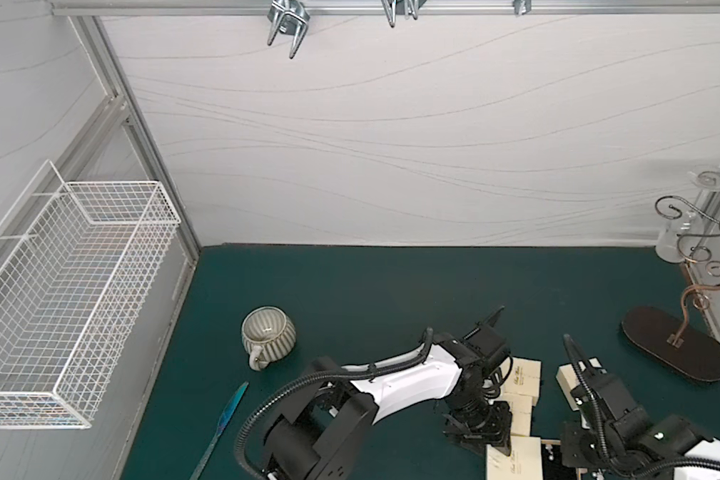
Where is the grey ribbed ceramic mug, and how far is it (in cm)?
(268, 330), 107.4 cm
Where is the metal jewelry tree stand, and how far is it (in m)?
(719, 235), 0.824 m
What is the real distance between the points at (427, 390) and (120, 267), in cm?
42.2
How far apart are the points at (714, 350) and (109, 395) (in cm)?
105.1
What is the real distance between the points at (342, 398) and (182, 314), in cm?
69.5
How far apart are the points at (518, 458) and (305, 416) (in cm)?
45.9
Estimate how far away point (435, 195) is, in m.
1.164
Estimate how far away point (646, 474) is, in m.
0.587
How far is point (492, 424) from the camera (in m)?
0.821
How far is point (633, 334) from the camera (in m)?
1.067
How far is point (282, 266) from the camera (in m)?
1.222
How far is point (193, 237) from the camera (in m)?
1.214
